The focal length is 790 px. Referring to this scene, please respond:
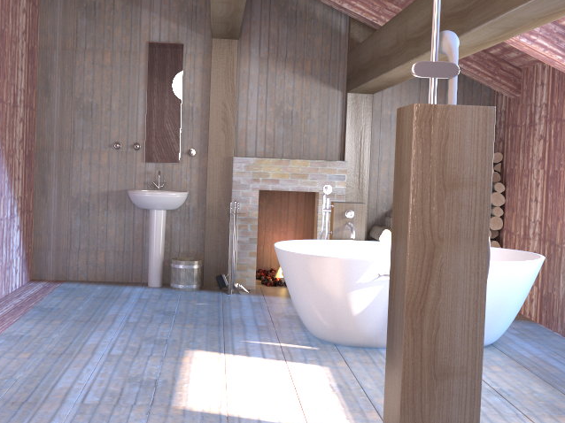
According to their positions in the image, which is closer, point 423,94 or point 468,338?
point 468,338

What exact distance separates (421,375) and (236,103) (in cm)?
562

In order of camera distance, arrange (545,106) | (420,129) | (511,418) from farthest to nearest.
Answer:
(545,106), (511,418), (420,129)

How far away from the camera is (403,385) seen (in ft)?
8.26

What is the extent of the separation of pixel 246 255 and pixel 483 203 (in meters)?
5.35

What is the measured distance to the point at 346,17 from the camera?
25.8ft

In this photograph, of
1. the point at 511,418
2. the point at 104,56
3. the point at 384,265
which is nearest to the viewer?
the point at 511,418

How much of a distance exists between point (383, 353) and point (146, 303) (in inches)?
92.1

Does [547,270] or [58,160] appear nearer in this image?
[547,270]

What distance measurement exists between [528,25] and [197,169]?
14.9 ft

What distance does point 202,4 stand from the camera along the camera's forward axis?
7.73 metres

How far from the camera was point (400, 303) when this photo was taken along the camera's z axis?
256 centimetres

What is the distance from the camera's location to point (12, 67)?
6760 millimetres

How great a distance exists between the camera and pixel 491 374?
4.99 m

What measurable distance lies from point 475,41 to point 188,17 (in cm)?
406

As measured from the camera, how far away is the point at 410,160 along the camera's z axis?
2.49 metres

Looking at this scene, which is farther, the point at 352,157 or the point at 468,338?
the point at 352,157

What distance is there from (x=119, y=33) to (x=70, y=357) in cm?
388

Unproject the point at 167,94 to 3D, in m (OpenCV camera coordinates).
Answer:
(-1.14, -1.17, 7.74)

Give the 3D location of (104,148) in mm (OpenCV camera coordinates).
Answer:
(-1772, -632, 7748)

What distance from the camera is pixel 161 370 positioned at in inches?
185

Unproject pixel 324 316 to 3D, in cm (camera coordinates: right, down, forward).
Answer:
(29, 72, 546)

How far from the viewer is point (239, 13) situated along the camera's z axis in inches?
248
